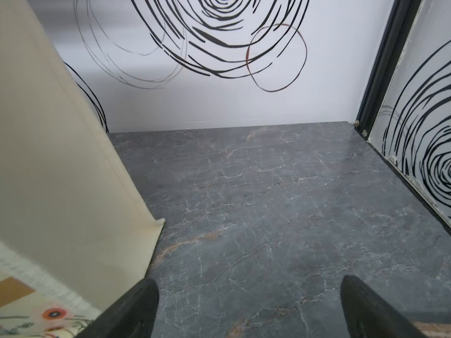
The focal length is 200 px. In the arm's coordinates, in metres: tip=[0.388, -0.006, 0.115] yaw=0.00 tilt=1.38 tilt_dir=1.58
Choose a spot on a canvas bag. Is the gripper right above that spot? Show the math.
Canvas bag: at (49, 167)
Going straight down, the gripper lands: below the picture
Offset right in the picture ≈ -0.133 m
Offset up in the picture ≈ 0.060 m
Picture right, in the arm's axes = (cos(yaw), sin(yaw)) = (cos(0.00), sin(0.00)) = (1.000, 0.000)
Picture up, in the arm's axes = (-sin(yaw), cos(yaw)) = (0.000, 1.000)
Move = offset right * picture right + offset up * picture up = -0.133 * (1.000, 0.000) + 0.060 * (0.000, 1.000) = (-0.133, 0.060) m
Goal = tip + move = (0.388, -0.006) + (-0.133, 0.060) = (0.255, 0.054) m
Length of the move = sqrt((-0.133)^2 + 0.060^2) = 0.146 m
Lined up (within 0.02 m)? 0.146 >= 0.02, so no
